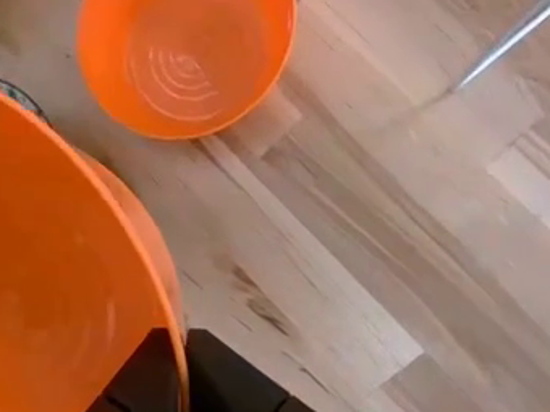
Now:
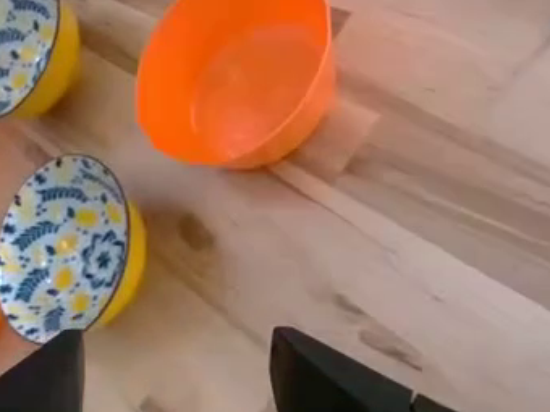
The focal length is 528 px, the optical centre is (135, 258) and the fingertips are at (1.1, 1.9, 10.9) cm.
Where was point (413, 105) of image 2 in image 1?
[333, 117]
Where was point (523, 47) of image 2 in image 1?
[425, 94]
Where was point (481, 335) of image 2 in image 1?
[335, 316]
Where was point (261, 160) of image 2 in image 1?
[194, 136]
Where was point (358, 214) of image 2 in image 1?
[266, 200]
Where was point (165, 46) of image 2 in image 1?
out of view
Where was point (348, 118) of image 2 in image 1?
[277, 109]
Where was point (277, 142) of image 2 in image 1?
[214, 130]
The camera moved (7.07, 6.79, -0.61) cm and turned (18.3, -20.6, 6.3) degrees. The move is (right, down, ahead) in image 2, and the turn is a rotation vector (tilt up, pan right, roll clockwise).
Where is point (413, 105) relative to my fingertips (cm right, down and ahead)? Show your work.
Same point in image 1: (333, 117)
Lens distortion: small
With the camera's turn undone = (333, 117) rotated by (-18.3, 20.6, -6.3) degrees = (568, 242)
Parallax in x = 568 − 413 = 155 px
Pixels from centre = 568 − 135 = 433 px
Depth = (focal length × move right − pixels from centre × move ahead) ÷ parallax = (528 × 7.07 − 433 × (-0.61)) ÷ 155 = (3732.96 − (-264.13)) ÷ 155 = 3997.09 ÷ 155 = 25.8 cm
Right of the camera ≈ 13.8 cm
Down from the camera ≈ -7.5 cm
Offset = (right, down, depth) − fingertips = (13.8, -7.5, 25.8) − (1.1, 1.9, 10.9) = (12.7, -9.4, 14.9) cm
Between the fingers? no
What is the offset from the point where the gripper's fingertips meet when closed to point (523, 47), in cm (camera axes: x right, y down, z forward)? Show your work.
Same point in image 1: (425, 94)
Lens distortion: small
With the camera's turn undone = (425, 94) rotated by (-18.3, 20.6, -6.3) degrees = (696, 196)
Parallax in x = 696 − 523 = 173 px
Pixels from centre = 696 − 135 = 561 px
Depth = (focal length × move right − pixels from centre × move ahead) ÷ parallax = (528 × 7.07 − 561 × (-0.61)) ÷ 173 = (3732.96 − (-342.21)) ÷ 173 = 4075.17 ÷ 173 = 23.6 cm
Right of the camera ≈ 17.6 cm
Down from the camera ≈ -9.5 cm
Offset = (right, down, depth) − fingertips = (17.6, -9.5, 23.6) − (1.1, 1.9, 10.9) = (16.5, -11.4, 12.7) cm
Between the fingers? no
